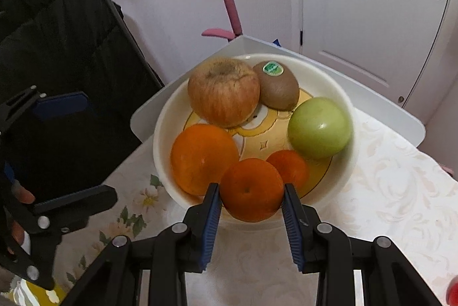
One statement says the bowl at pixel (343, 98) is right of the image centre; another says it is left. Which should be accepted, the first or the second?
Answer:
the first
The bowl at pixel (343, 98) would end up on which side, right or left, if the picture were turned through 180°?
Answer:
left
